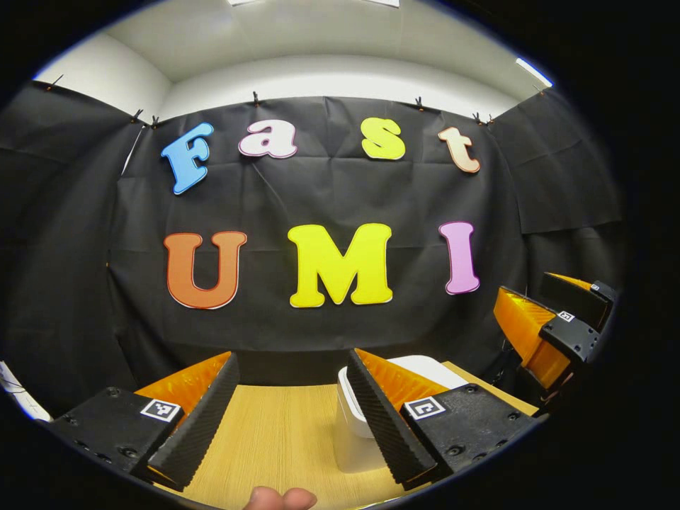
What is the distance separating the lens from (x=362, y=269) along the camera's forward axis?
27.57 inches

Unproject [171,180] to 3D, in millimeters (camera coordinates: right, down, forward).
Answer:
(-584, -312, 599)

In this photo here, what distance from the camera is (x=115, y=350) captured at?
419 millimetres

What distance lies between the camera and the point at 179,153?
1.978ft

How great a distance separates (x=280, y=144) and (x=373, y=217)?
427 millimetres

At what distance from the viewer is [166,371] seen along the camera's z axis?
20.88 inches

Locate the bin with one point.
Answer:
[352,435]

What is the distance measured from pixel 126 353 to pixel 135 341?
0.082 m

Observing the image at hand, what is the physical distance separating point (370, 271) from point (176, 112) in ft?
3.679

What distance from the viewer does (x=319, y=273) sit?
0.672m

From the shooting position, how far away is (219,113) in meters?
0.643

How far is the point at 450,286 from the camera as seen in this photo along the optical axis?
2.430 ft

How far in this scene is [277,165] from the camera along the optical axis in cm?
66.5

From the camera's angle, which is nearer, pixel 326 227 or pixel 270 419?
pixel 270 419

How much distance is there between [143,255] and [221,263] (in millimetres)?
297

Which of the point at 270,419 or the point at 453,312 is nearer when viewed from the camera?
the point at 270,419

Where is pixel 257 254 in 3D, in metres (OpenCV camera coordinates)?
(-0.244, -0.002, 0.641)

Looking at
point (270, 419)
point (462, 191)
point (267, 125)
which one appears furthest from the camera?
point (462, 191)
